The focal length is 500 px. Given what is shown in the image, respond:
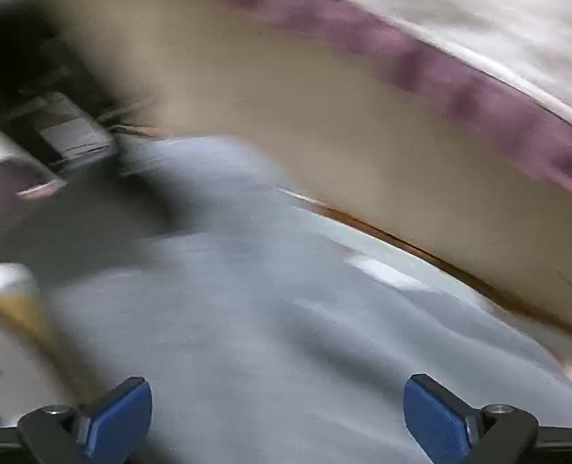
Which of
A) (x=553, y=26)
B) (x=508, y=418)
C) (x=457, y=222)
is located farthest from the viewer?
(x=457, y=222)

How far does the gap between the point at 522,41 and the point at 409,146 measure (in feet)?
0.441

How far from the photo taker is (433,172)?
38.6 cm

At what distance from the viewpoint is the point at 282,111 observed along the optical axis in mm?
432

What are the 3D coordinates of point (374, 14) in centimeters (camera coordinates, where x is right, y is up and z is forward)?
(6.6, 16.2, 34.2)

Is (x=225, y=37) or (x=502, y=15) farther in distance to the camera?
(x=225, y=37)

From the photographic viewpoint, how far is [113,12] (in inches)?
18.58

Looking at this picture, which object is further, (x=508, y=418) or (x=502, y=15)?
(x=502, y=15)

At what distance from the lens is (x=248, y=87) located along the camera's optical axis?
1.438 feet

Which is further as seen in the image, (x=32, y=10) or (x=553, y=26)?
(x=553, y=26)

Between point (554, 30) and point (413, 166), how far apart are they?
0.164m

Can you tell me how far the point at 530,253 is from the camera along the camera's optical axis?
1.202 feet

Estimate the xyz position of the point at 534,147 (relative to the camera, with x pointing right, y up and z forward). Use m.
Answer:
(0.158, 0.055, 0.286)

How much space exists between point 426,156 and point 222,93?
19.7 cm

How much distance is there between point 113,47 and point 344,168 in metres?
0.289

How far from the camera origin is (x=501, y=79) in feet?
0.943

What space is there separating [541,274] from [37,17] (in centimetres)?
38.4

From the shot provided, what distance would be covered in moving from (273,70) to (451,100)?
16.9cm

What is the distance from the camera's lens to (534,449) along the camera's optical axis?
76 millimetres

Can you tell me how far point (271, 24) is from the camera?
0.402 m

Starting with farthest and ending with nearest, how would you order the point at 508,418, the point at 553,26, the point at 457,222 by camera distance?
the point at 457,222, the point at 553,26, the point at 508,418

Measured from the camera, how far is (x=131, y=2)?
1.496 ft

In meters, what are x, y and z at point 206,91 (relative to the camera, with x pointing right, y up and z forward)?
(-0.076, 0.136, 0.462)
